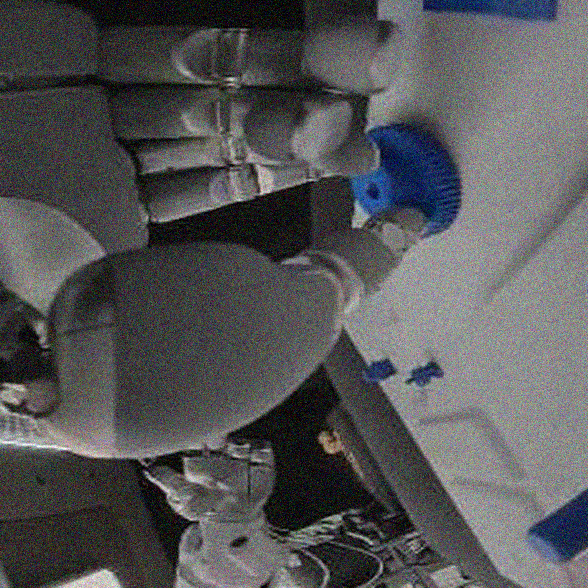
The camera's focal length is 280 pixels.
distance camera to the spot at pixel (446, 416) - 20.2 cm
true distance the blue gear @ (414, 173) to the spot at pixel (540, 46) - 6.9 cm
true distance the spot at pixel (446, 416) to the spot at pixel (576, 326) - 15.3 cm
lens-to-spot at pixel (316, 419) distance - 290.9 cm
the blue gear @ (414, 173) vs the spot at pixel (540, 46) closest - the spot at pixel (540, 46)
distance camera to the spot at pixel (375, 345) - 29.0 cm
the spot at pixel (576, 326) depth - 7.7 cm
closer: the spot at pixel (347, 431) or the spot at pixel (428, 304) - the spot at pixel (428, 304)
